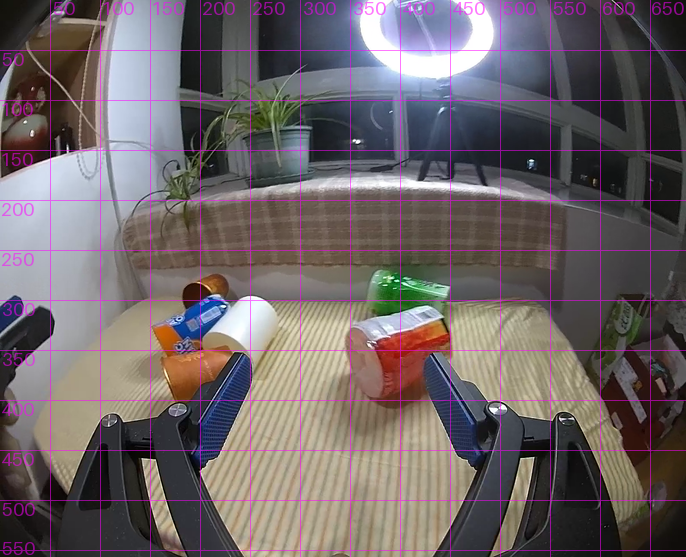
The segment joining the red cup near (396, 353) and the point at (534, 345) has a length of 0.230 m.
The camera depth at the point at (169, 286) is 0.516 m.
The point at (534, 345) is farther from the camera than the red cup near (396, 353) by 0.056 m.
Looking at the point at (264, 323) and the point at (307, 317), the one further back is the point at (307, 317).
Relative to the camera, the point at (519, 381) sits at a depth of 0.246 m.
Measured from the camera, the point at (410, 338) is 0.243 m away.
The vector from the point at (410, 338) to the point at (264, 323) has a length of 0.180 m.
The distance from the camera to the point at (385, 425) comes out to 0.233 m.
